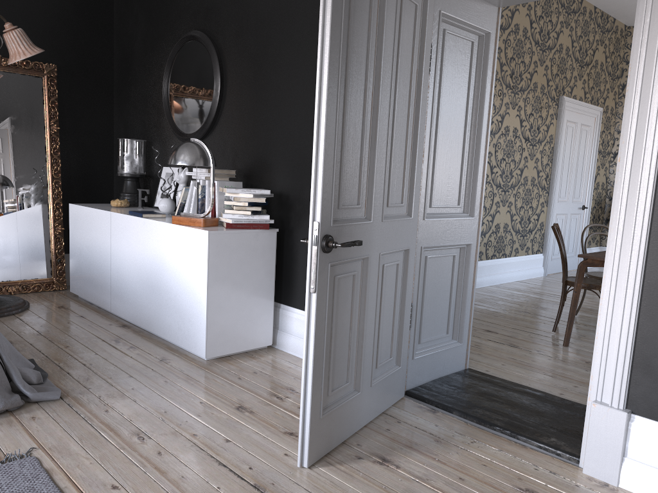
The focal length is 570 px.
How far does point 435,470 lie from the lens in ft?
8.32

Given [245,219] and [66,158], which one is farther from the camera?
[66,158]

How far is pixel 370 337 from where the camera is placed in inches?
113

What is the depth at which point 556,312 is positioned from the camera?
19.3 feet

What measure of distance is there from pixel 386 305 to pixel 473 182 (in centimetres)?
114

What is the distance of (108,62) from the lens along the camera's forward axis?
5.89 metres

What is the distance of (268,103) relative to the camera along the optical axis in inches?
162

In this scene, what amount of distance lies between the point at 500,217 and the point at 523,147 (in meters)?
0.99

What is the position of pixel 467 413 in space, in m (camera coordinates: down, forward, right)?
(0.86, 3.13, 0.76)

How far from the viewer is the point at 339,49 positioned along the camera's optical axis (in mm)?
2292

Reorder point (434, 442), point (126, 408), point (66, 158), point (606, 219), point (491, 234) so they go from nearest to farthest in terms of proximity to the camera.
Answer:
point (434, 442), point (126, 408), point (66, 158), point (491, 234), point (606, 219)

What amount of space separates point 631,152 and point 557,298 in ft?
14.9

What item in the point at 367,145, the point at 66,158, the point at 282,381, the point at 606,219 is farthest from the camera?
the point at 606,219

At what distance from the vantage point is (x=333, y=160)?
2.35m

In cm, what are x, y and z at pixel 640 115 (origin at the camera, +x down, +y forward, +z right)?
(-59, 236, 129)

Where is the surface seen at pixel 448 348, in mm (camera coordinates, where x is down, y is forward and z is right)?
(585, 3682, 770)

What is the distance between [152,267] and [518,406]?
2.66 m

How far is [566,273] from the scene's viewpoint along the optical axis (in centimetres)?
519

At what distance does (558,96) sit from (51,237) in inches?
261

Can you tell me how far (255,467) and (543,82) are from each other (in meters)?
6.77

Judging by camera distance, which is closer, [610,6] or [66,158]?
[66,158]

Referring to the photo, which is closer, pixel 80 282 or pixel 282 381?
pixel 282 381

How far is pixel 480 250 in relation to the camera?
703 centimetres
